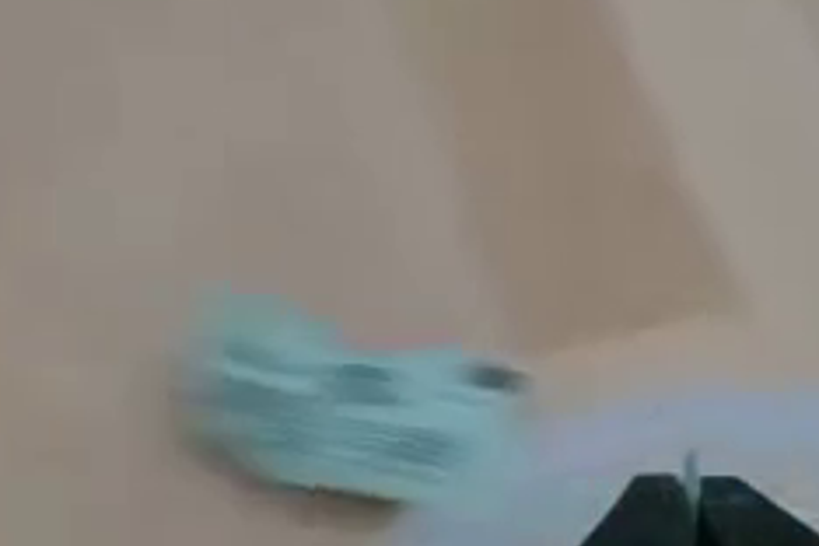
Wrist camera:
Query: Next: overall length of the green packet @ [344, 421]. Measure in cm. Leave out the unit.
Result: 5.2
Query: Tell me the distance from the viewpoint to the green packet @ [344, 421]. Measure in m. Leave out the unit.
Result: 0.179
